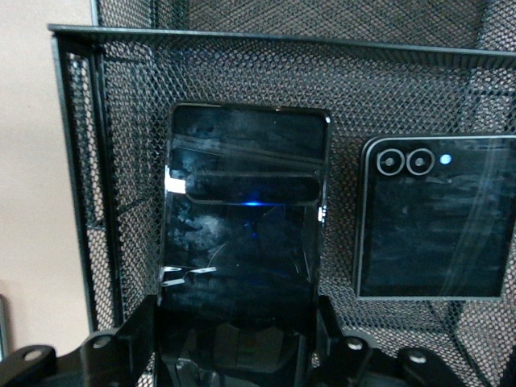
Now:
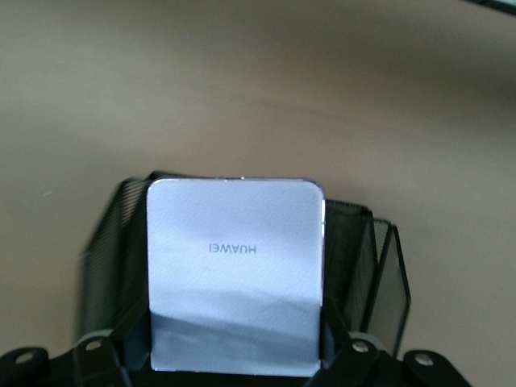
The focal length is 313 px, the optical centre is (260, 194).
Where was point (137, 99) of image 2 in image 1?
out of view
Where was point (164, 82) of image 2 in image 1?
out of view
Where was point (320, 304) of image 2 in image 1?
on the gripper
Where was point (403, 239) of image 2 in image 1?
out of view
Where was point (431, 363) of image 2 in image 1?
on the gripper
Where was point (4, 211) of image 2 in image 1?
out of view
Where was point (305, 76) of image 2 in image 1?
out of view
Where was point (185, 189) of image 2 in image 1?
moved
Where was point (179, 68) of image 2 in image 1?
out of view
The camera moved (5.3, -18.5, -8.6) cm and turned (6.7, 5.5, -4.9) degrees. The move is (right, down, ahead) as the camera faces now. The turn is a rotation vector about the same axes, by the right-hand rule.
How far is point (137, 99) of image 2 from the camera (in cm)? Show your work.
Match in image 1: out of view, so can't triangulate
Estimated depth ≈ 32.2 cm
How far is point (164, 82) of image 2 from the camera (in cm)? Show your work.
Match in image 1: out of view, so can't triangulate
Estimated depth ≈ 32.0 cm
